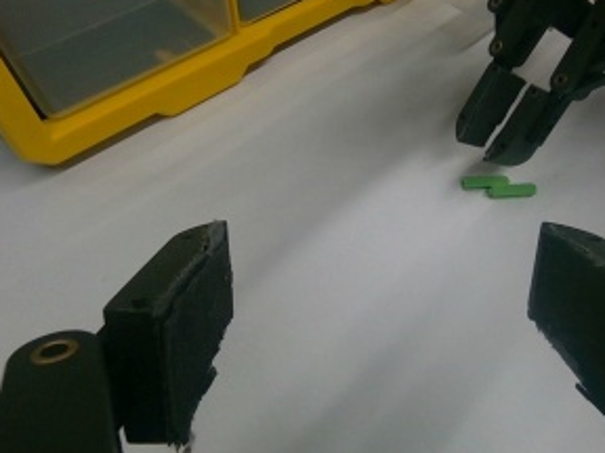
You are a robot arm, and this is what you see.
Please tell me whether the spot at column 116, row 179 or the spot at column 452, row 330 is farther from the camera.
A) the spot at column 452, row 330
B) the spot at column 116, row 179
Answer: B
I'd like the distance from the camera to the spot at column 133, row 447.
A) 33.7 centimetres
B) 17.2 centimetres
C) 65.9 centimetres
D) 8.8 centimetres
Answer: B
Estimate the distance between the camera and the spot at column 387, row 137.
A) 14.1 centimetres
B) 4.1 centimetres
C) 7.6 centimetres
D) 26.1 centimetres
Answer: D
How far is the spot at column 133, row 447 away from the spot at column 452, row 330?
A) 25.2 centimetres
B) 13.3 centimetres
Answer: B
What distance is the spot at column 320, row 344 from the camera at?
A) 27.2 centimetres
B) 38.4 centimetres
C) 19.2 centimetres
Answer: C
